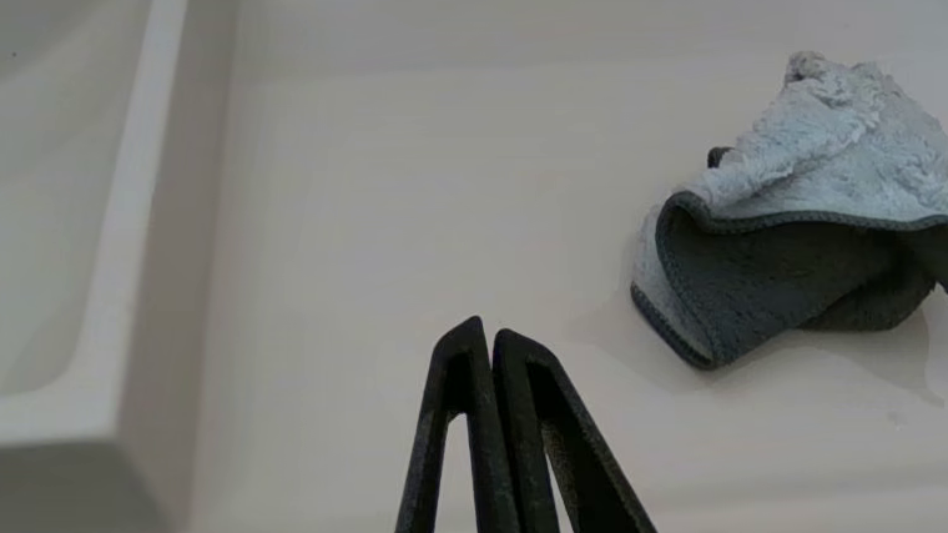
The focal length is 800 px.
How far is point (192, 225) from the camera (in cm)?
28.3
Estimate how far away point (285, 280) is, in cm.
29.6
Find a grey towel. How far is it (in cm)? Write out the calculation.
Pixel: (810, 239)
Opposite edges: (810, 53), (834, 329)
Size in pixels = sqrt((834 - 810)^2 + (329 - 53)^2) = 277 px
Real size ≈ 9.3 cm
Depth = focal length * real size / size in pixels = 800 * 9.3 / 277 = 26.9 cm
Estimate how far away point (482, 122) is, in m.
0.342
